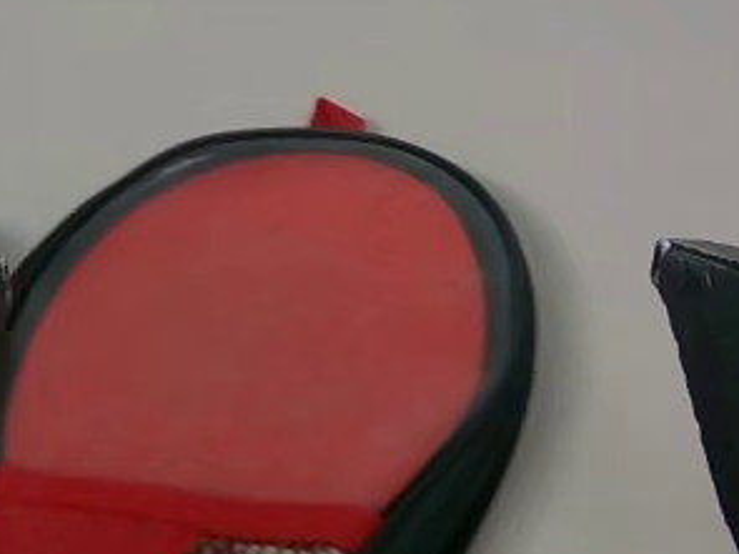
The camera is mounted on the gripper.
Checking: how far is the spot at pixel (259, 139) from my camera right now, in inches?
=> 13.9 inches
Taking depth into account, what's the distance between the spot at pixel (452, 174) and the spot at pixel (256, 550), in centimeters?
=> 14.1 centimeters
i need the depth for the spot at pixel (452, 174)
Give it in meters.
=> 0.324 meters
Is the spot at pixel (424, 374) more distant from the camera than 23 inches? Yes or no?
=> no
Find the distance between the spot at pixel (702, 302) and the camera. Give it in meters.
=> 0.101 meters
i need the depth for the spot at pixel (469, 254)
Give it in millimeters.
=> 303 millimeters
